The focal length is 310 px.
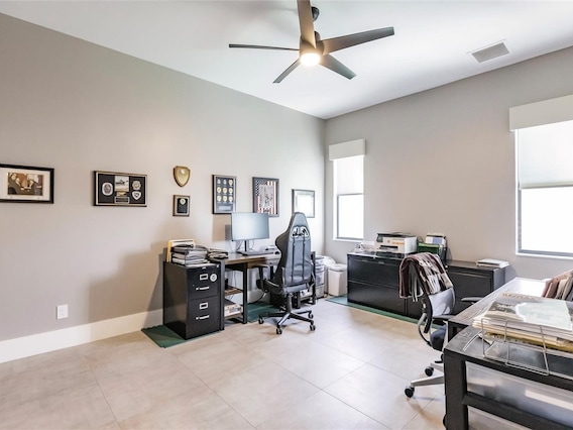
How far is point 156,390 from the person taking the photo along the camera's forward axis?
7.56ft

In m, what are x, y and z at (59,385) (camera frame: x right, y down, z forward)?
(-1.74, 1.30, 2.38)

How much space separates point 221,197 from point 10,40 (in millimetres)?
2507

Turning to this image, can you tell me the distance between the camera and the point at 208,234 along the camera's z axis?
410 centimetres

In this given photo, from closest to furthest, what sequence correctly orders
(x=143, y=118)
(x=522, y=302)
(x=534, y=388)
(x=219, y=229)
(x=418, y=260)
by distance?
(x=534, y=388), (x=522, y=302), (x=418, y=260), (x=143, y=118), (x=219, y=229)

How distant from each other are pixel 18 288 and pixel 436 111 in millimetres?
5133

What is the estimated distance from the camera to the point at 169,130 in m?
3.75

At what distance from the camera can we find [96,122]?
10.6ft

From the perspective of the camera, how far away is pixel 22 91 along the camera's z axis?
2.84 meters

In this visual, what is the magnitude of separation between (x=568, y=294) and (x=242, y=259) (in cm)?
292

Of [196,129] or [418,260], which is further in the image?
[196,129]

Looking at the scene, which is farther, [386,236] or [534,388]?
[386,236]

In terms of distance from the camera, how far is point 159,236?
3.68 m

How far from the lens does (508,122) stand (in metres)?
3.54

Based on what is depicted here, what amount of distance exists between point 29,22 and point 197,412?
364 centimetres

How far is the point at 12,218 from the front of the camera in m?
2.80

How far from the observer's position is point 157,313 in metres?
3.64

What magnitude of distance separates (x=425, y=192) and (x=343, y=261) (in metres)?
1.83

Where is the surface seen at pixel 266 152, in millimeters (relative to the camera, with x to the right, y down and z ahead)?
(-301, -958, 4757)

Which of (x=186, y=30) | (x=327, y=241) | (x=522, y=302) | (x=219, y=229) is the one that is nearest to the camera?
(x=522, y=302)

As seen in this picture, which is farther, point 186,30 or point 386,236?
point 386,236

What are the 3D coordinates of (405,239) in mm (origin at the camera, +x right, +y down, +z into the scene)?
(1579, 329, 4077)

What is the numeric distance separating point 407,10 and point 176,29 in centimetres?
210
